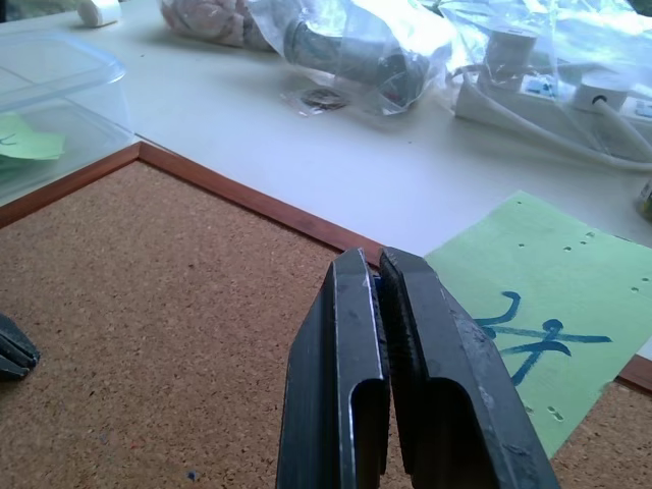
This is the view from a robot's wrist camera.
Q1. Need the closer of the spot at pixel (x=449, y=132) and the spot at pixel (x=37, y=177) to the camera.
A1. The spot at pixel (x=37, y=177).

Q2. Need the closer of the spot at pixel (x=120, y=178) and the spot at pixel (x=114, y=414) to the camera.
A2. The spot at pixel (x=114, y=414).

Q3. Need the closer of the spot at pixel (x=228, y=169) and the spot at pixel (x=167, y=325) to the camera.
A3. The spot at pixel (x=167, y=325).

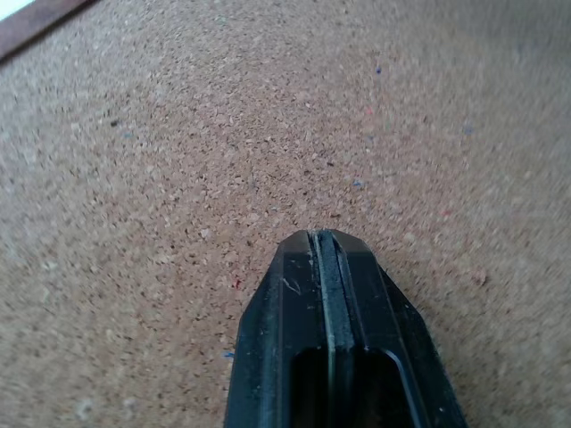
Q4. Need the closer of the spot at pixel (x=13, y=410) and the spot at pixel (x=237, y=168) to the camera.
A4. The spot at pixel (x=13, y=410).

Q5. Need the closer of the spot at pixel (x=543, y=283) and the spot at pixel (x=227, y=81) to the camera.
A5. The spot at pixel (x=543, y=283).

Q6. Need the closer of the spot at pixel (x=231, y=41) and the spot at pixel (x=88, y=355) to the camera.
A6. The spot at pixel (x=88, y=355).

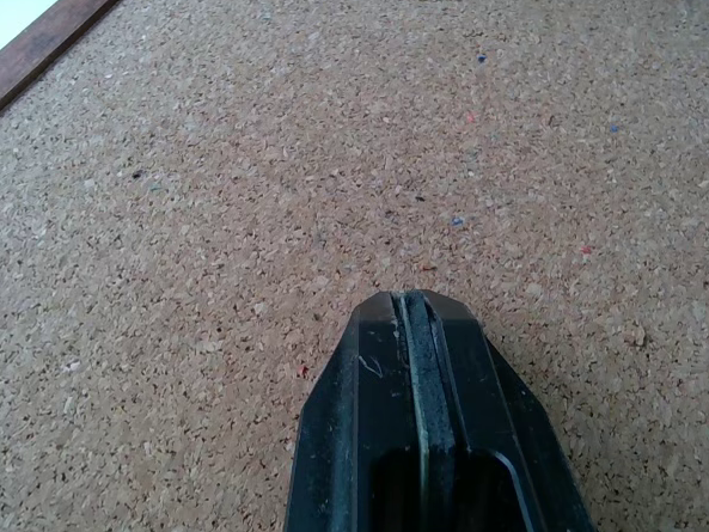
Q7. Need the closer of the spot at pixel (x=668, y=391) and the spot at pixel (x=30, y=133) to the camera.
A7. The spot at pixel (x=668, y=391).

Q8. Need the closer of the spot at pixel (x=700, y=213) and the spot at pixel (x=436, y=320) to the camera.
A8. The spot at pixel (x=436, y=320).

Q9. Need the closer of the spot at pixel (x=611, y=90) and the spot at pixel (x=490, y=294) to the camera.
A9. The spot at pixel (x=490, y=294).

